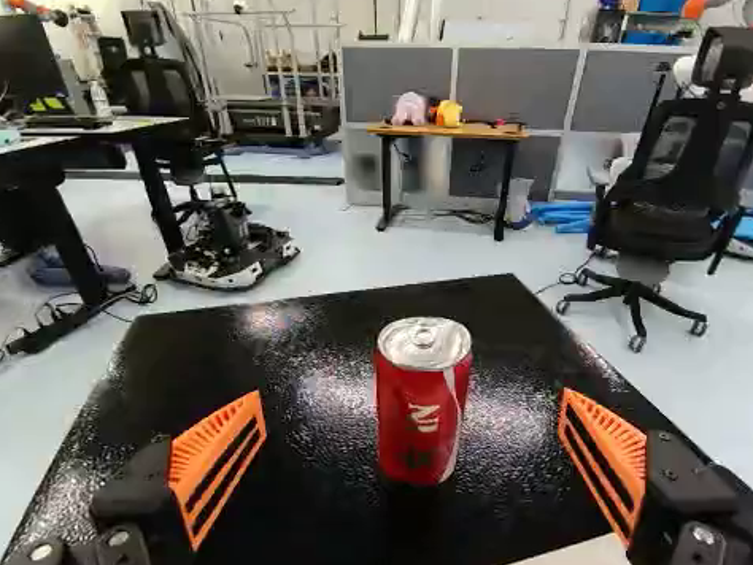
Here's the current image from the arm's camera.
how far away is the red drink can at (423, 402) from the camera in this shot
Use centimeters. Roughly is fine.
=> Roughly 21 cm.
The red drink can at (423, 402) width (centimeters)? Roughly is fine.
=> 5 cm or so.
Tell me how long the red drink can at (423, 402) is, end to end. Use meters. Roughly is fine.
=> Estimated 0.11 m.
